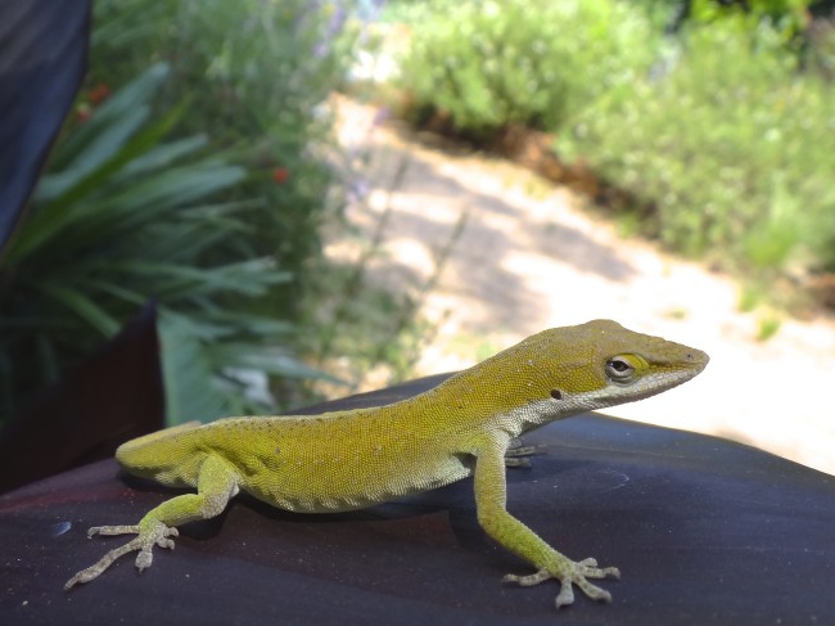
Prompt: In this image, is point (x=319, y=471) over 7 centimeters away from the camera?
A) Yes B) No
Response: A

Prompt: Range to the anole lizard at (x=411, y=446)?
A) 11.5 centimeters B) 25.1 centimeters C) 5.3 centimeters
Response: A

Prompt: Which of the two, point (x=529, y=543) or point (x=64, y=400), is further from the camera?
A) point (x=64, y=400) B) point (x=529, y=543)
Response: A

